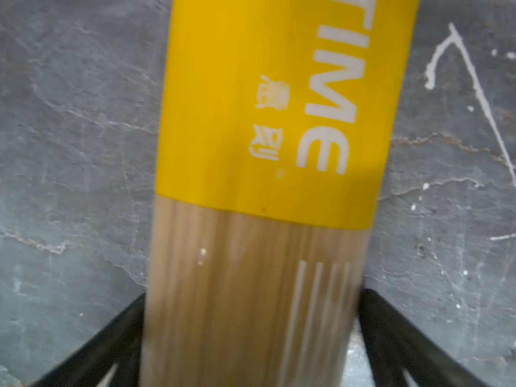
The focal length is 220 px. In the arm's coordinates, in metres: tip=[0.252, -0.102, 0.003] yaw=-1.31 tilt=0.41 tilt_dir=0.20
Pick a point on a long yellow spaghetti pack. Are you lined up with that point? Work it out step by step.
Long yellow spaghetti pack: pixel (267, 133)
Spot straight below the gripper: (258, 308)
Offset right in the picture ≈ 0.001 m
Offset up in the picture ≈ 0.066 m
Picture right, in the arm's axes = (cos(yaw), sin(yaw)) = (cos(-1.31), sin(-1.31)) = (0.258, -0.966)
Picture up, in the arm's axes = (-sin(yaw), cos(yaw)) = (0.966, 0.258)
Move = offset right × picture right + offset up × picture up = 0.001 × (0.258, -0.966) + 0.066 × (0.966, 0.258) = (0.064, 0.016) m
Target = tip + move = (0.252, -0.102) + (0.064, 0.016) = (0.316, -0.086) m
Distance to move = √(0.064² + 0.016²) = 0.066 m
Lined up (within 0.02 m)? 0.066 ≥ 0.02, so no
